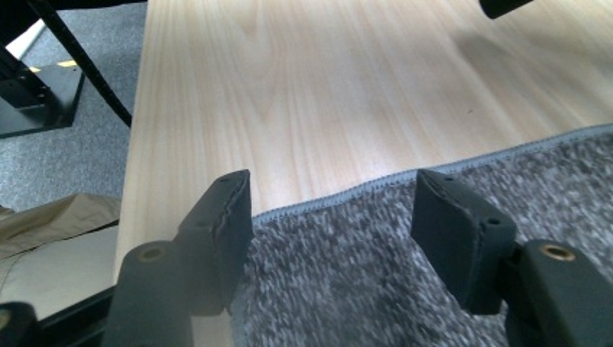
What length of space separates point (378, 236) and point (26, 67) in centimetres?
138.9

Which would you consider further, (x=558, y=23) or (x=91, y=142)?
(x=91, y=142)

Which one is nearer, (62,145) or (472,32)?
(472,32)

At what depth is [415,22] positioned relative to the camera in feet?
0.657

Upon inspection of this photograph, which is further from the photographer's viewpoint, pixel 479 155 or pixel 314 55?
pixel 314 55

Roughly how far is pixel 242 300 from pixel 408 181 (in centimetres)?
8.6

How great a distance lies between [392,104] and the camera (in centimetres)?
16.6

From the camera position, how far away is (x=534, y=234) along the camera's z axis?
126mm

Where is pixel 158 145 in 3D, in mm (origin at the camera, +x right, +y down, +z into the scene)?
(-75, -15, 161)

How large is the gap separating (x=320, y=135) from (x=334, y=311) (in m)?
0.082

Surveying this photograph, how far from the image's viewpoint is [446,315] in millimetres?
112

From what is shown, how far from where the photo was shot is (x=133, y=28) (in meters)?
1.331

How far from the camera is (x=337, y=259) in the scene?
125mm

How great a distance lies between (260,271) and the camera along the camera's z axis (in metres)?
0.124

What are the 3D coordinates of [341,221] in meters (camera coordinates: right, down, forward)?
(0.016, 0.020, 0.133)

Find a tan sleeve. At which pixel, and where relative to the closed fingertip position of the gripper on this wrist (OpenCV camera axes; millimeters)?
(49, 217), offset (-231, 30, 159)

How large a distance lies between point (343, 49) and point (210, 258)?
0.526 ft

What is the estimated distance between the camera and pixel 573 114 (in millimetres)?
156
